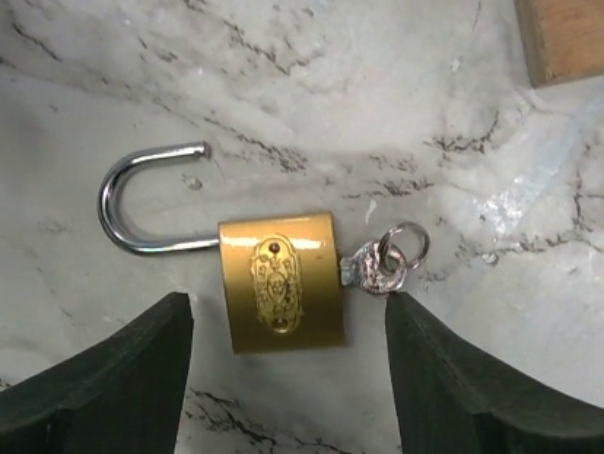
> which is nearer, the marble table located at (x=59, y=25) or point (x=415, y=400)
point (x=415, y=400)
> Looking at this photo, what's the depth of the key located at (x=385, y=262)?
16.0 centimetres
> Is the brass padlock located at (x=283, y=279) in excess of 30 centimetres from the lens?
no
> Can you measure the marble table located at (x=59, y=25) to point (x=431, y=186)?
11.4 centimetres
> Tell me the distance from the viewpoint to point (x=525, y=415).
7.2 centimetres
